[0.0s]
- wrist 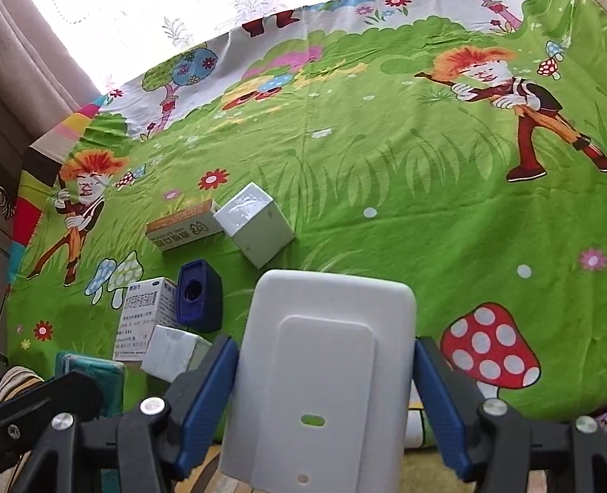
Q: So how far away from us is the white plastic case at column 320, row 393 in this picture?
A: Roughly 97 millimetres.
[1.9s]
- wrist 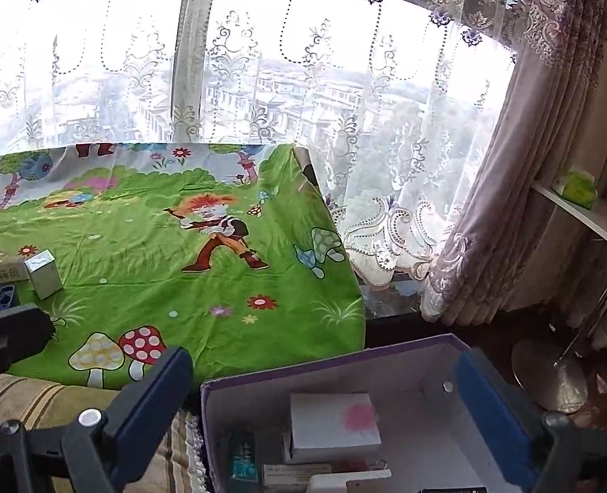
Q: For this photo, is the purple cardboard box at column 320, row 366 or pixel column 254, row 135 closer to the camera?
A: The purple cardboard box at column 320, row 366.
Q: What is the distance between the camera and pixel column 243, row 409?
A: Roughly 309 millimetres.
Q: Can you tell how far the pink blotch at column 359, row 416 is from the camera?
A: Roughly 309 millimetres.
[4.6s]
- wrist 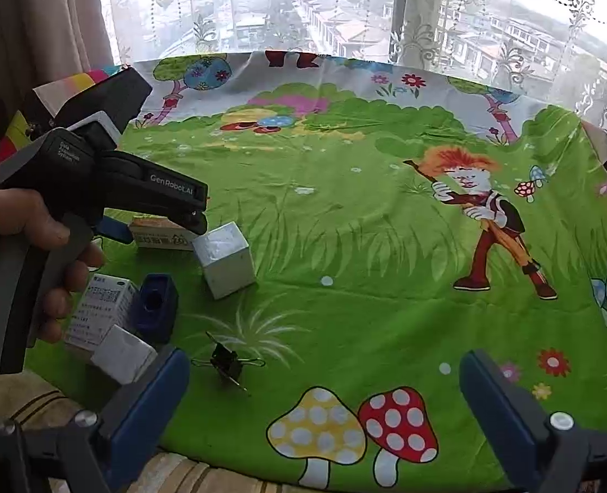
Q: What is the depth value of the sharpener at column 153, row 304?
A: Roughly 248 millimetres.
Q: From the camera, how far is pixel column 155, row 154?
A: Roughly 437 millimetres.
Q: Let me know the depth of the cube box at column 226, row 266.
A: Roughly 251 millimetres.
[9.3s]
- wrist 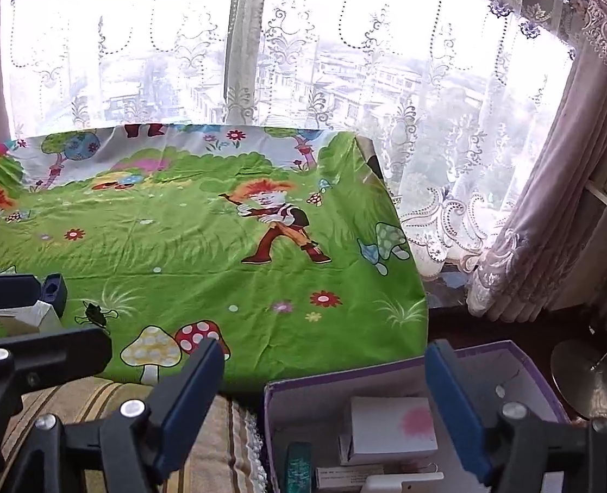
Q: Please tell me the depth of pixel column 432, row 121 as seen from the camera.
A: Roughly 813 millimetres.
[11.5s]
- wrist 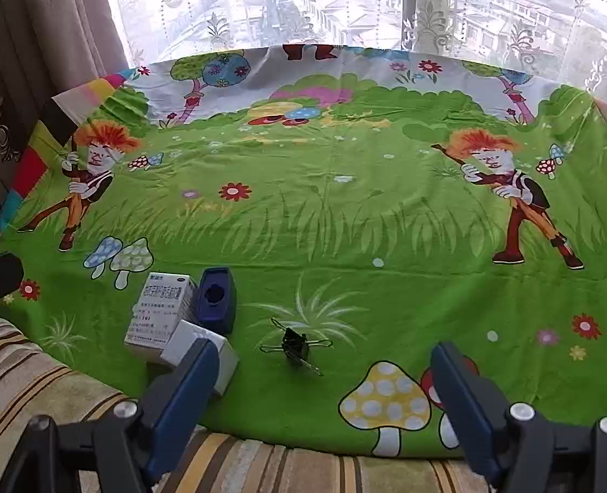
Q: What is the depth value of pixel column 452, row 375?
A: Roughly 90 millimetres.
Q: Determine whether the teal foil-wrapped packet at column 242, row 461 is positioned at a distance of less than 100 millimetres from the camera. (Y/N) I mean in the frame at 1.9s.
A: N.
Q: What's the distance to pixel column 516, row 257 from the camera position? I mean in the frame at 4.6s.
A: Roughly 295 millimetres.
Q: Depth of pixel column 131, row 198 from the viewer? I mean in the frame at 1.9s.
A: Roughly 598 millimetres.
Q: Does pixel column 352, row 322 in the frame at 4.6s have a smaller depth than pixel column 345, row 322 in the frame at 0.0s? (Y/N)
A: N.
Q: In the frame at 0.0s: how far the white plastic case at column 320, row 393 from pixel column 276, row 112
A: Roughly 368 millimetres.
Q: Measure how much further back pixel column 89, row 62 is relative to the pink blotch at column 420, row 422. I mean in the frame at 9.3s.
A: Roughly 316 millimetres.
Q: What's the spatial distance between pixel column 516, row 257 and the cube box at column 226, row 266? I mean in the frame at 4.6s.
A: Roughly 281 millimetres.
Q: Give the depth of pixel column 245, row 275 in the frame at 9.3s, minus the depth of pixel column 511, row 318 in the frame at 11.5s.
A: 168 millimetres.
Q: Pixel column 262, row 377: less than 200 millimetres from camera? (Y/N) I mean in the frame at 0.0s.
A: Y.
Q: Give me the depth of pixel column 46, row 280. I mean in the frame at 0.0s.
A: Roughly 362 millimetres.
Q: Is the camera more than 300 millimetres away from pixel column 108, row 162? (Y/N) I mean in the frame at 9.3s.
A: Y.
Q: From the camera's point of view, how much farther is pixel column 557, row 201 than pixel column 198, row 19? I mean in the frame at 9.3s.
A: Roughly 119 millimetres.
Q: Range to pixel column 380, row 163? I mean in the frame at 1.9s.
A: Roughly 961 millimetres.
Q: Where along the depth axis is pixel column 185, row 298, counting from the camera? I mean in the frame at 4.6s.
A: Roughly 274 millimetres.
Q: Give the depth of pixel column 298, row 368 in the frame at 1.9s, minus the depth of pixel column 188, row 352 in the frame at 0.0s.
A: 130 millimetres.
